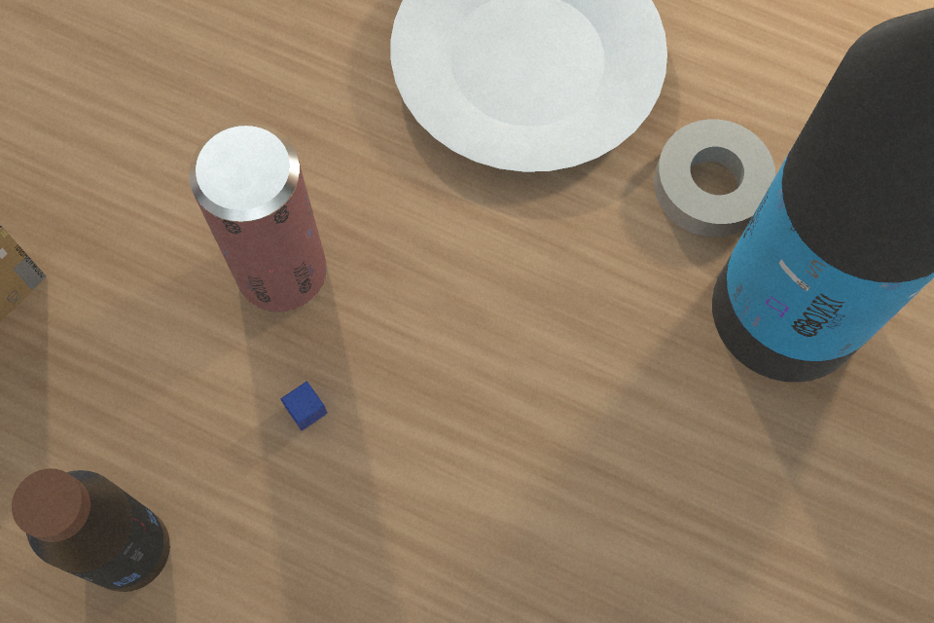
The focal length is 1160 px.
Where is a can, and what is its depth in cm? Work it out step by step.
Location: (260, 214)
Edge pixels: (215, 239), (308, 194)
Size in the image = √((308 - 215)² + (239 - 194)²) = 103 px
True size ≈ 5.2 cm
Distance from the camera = focal length · true size / size in the image = 1160 · 5.2 / 103 = 58.6 cm
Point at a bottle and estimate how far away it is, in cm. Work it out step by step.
Location: (90, 529)
Edge pixels: (70, 572), (111, 482)
Size in the image = √((111 - 70)² + (572 - 482)²) = 99 px
True size ≈ 4.4 cm
Distance from the camera = focal length · true size / size in the image = 1160 · 4.4 / 99 = 51.6 cm
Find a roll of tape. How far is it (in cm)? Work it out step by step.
Location: (721, 150)
Edge pixels: (681, 227), (740, 125)
Size in the image = √((740 - 681)² + (227 - 125)²) = 118 px
True size ≈ 7.2 cm
Distance from the camera = focal length · true size / size in the image = 1160 · 7.2 / 118 = 70.8 cm
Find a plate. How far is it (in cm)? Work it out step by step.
Location: (529, 76)
Edge pixels: (397, 86), (662, 86)
Size in the image = 662 - 397 = 265 px
True size ≈ 16.1 cm
Distance from the camera = focal length · true size / size in the image = 1160 · 16.1 / 265 = 70.5 cm
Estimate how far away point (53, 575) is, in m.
0.622
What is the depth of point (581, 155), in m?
0.694
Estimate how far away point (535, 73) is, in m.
0.726
